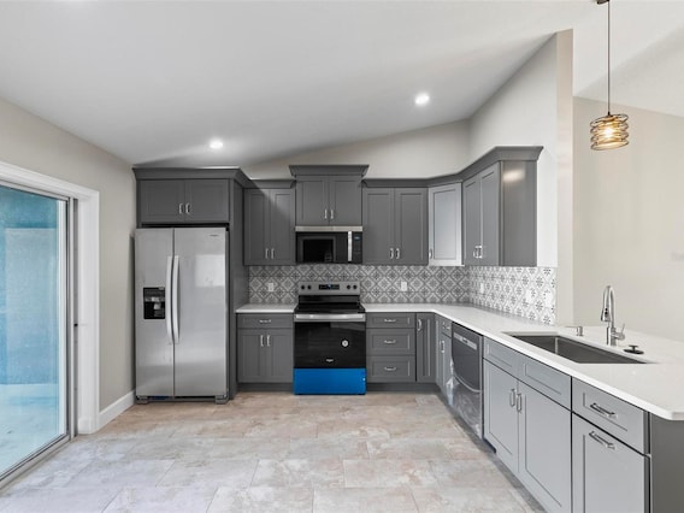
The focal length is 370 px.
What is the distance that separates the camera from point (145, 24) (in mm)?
1848

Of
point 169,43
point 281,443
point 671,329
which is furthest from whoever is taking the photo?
point 671,329

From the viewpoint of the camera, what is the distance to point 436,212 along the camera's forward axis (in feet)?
14.4

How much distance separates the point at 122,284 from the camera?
3.64 metres

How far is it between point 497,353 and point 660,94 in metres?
3.02

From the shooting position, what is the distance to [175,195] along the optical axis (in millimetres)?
3951

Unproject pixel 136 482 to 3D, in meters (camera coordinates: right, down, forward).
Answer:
(-1.39, 1.53, 2.46)

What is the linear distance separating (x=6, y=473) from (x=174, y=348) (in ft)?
5.09

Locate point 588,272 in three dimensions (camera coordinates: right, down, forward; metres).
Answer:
(2.31, 0.15, 3.58)

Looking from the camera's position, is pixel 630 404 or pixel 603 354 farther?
pixel 603 354

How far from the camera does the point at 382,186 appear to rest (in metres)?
4.55

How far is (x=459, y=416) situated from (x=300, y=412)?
1.51 metres

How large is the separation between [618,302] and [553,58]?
2.38m

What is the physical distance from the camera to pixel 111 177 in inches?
137

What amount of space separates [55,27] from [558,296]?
3.55m

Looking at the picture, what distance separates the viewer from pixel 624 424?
154cm

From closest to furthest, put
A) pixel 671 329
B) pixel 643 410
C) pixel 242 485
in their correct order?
pixel 643 410
pixel 242 485
pixel 671 329

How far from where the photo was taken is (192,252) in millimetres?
3810

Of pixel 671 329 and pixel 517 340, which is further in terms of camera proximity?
pixel 671 329

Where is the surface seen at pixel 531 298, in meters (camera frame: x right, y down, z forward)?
(1.64, 0.36, 3.29)

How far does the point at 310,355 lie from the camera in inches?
161

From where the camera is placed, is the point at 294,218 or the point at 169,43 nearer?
the point at 169,43

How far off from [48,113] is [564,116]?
3780mm
